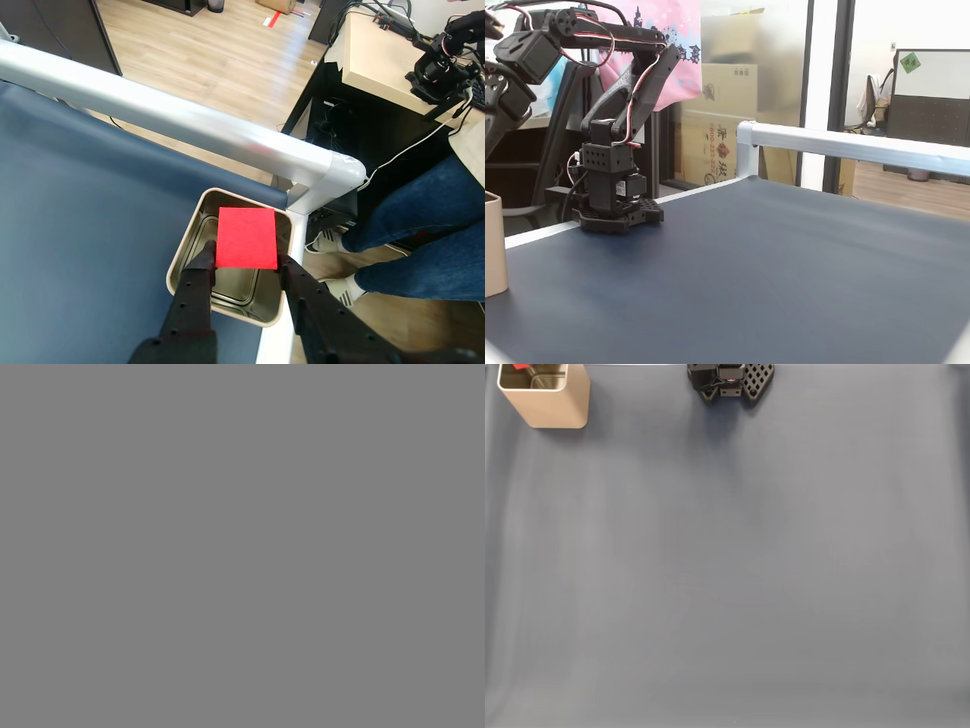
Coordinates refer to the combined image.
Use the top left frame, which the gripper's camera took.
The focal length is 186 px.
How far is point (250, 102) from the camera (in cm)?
122.2
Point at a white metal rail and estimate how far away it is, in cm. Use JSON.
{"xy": [189, 120], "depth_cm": 17.2}
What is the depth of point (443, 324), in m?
0.776
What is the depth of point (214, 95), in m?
1.199
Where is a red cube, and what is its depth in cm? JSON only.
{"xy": [247, 236], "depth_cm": 12.0}
